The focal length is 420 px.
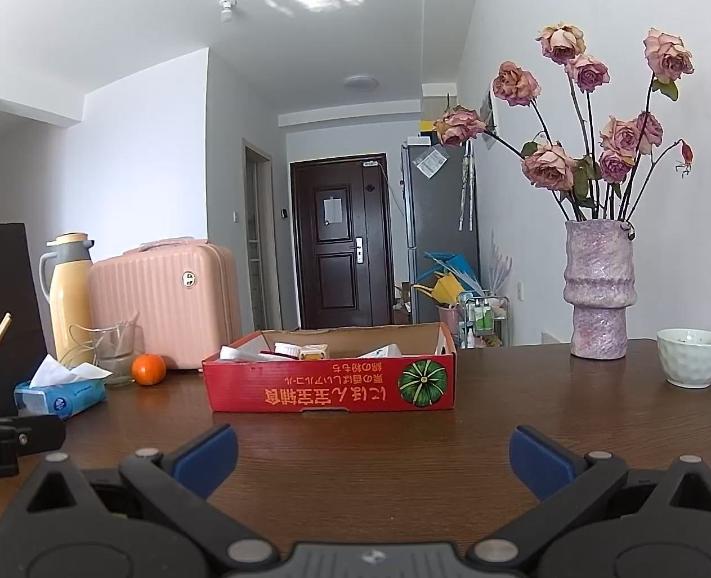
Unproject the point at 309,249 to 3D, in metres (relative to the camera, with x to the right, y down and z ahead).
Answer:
(-0.550, -0.481, 5.042)

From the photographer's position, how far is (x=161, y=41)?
2.55m

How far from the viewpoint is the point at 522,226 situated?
1.87 metres

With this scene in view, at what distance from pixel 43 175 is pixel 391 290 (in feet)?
13.32

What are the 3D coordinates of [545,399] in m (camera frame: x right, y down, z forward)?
(0.243, 0.138, 0.486)

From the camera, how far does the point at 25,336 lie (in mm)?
552

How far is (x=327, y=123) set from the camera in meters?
4.73

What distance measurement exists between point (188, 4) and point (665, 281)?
297.9cm

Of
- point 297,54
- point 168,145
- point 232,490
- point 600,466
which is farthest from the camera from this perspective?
point 297,54

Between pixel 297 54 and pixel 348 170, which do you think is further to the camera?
pixel 348 170

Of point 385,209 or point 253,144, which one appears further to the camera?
point 385,209

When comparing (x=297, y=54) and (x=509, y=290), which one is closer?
(x=509, y=290)

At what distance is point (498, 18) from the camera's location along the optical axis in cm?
177.9

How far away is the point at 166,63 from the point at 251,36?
748 millimetres

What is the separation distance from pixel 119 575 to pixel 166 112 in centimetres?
350.6

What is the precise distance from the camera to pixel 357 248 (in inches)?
195.86

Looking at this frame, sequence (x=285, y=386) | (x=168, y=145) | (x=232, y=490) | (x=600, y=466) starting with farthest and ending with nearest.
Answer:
(x=168, y=145), (x=285, y=386), (x=232, y=490), (x=600, y=466)

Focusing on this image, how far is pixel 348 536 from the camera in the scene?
25.9cm

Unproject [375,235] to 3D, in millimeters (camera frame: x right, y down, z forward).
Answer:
(235, -629, 4934)

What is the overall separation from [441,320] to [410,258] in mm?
588

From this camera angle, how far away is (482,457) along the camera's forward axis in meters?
0.36

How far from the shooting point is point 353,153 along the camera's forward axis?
4851mm

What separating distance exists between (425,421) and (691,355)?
1.222 feet
